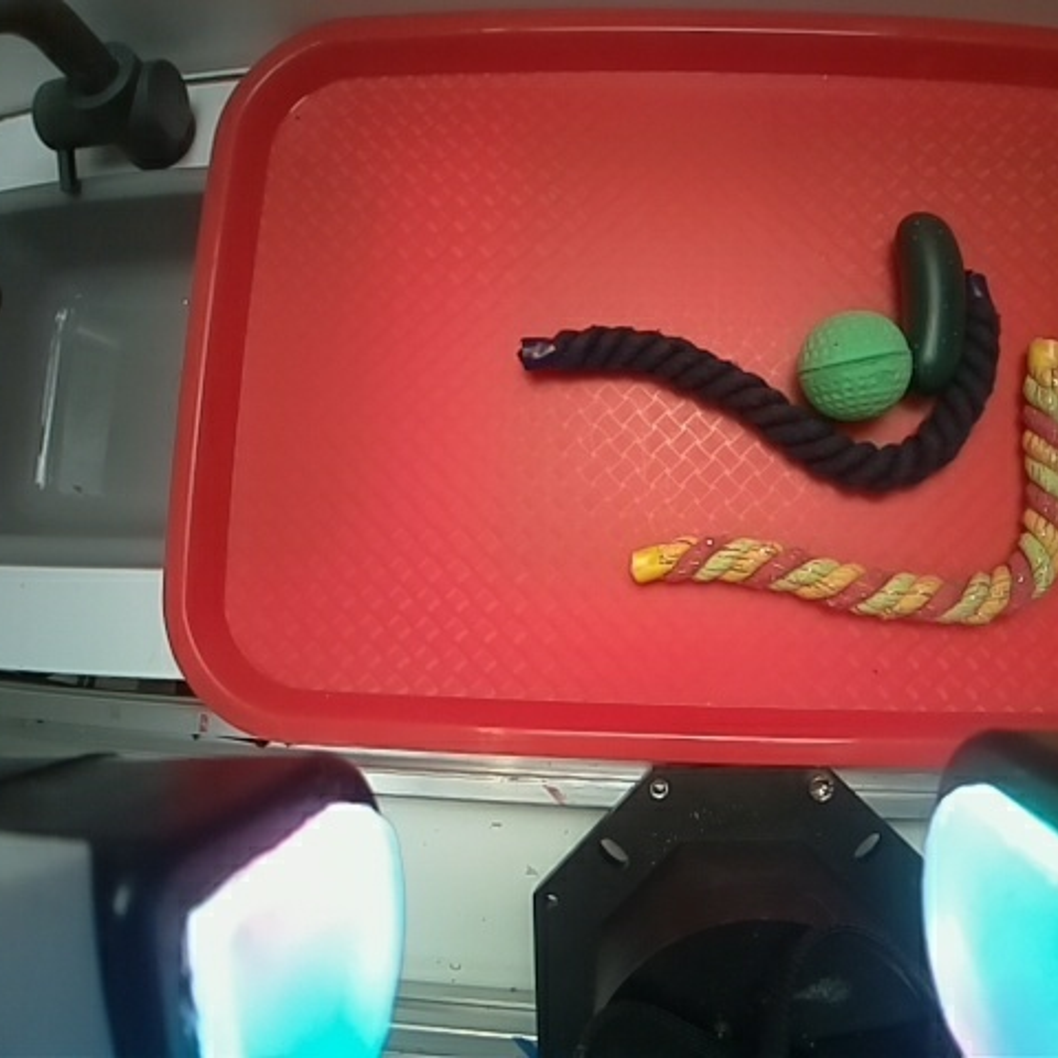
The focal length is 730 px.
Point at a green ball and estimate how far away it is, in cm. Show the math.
Pixel: (856, 366)
Edge pixels: (796, 366), (913, 366)
Apparent size = 913 − 796 = 117 px
Physical size ≈ 4.1 cm
Distance = focal length × physical size ÷ apparent size = 730 × 4.1 ÷ 117 = 25.6 cm
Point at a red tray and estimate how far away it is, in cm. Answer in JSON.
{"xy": [408, 441], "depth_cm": 30.0}
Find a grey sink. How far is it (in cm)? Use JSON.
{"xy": [78, 375], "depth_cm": 32.6}
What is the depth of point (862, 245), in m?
0.295
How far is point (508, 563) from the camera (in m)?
0.292
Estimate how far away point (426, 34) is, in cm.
30.6
